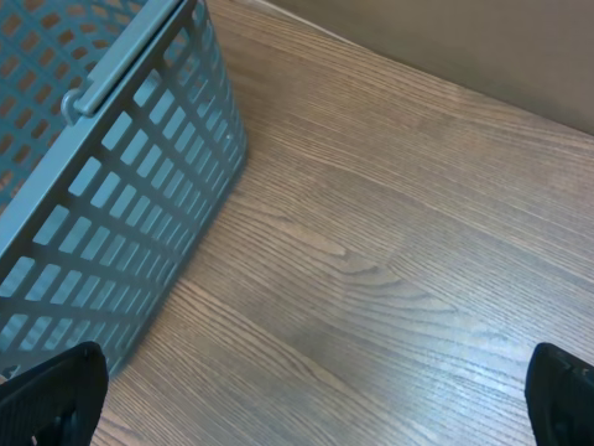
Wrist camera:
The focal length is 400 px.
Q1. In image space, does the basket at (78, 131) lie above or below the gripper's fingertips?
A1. In the camera image, the basket at (78, 131) is above the gripper's fingertips.

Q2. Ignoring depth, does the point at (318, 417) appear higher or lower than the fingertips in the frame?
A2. The point at (318, 417) is lower in the frame.

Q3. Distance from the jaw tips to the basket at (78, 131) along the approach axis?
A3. Moving straight along its axis, the tool tip reaches the level of the basket at (78, 131) after 15.4 centimetres.

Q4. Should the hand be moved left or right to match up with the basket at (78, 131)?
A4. To reach the basket at (78, 131), the hand has to go left.

